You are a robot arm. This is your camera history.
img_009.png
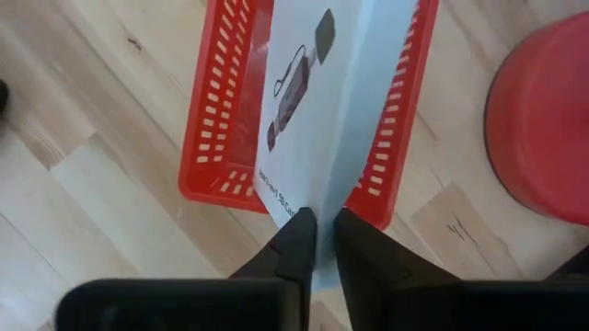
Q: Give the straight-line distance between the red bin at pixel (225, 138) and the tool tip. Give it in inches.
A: 4.1
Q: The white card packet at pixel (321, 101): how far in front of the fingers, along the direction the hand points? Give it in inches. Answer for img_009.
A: 0.3
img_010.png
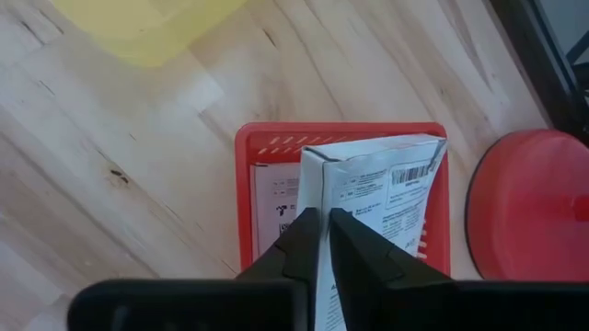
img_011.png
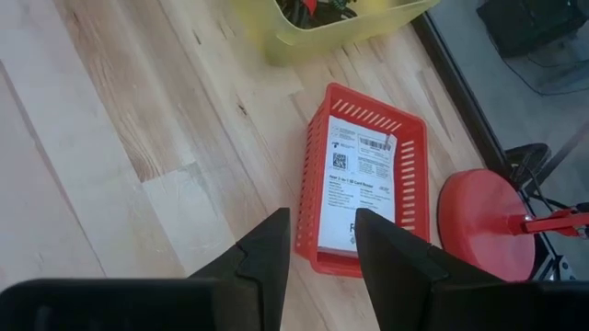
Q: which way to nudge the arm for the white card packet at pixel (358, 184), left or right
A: right
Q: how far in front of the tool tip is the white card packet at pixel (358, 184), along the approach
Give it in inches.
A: 5.7
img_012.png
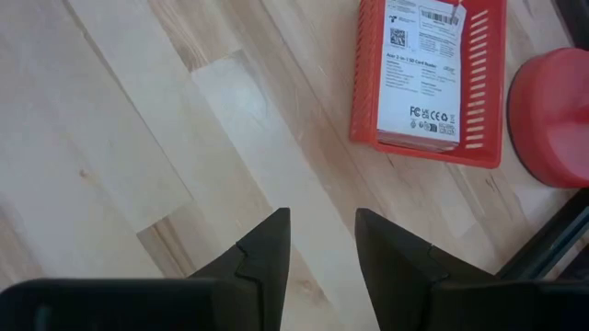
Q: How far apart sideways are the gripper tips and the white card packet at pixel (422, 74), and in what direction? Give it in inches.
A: right: 3.5
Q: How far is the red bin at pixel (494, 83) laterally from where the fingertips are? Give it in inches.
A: right: 5.7
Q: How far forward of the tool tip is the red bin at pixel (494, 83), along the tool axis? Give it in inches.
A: 5.7
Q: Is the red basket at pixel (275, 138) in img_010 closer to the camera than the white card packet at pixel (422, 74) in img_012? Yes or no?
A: yes
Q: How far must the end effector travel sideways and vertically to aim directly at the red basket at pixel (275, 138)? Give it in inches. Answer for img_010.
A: left: 0.8, up: 0.8
